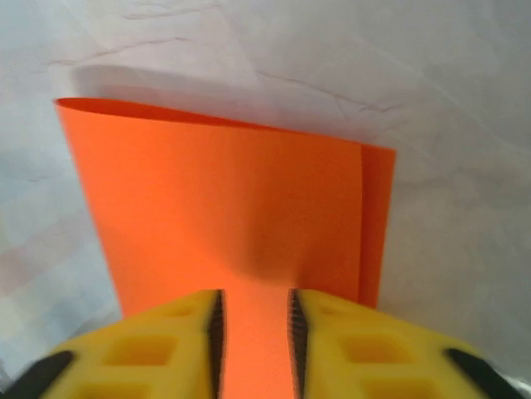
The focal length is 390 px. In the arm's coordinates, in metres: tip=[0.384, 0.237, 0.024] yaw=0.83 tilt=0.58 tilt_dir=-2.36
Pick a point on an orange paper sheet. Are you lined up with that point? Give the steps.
Orange paper sheet: pixel (250, 210)
Going straight down, the gripper lands at: (276, 287)
Error right in the image: about -0.007 m
Error up in the image: about 0.022 m
Image right, in the arm's axes = (cos(yaw), sin(yaw)) = (cos(0.83), sin(0.83)) = (0.675, 0.738)
Image up, in the arm's axes = (-sin(yaw), cos(yaw)) = (-0.738, 0.675)
Move = error right * image right + error up * image up = -0.007 * (0.675, 0.738) + 0.022 * (-0.738, 0.675) = (-0.021, 0.010) m
Target = tip + move = (0.384, 0.237) + (-0.021, 0.010) = (0.363, 0.247) m
Distance to move = sqrt((-0.021)^2 + 0.010^2) = 0.023 m
Lined up (within 0.02 m)? 0.023 >= 0.02, so no
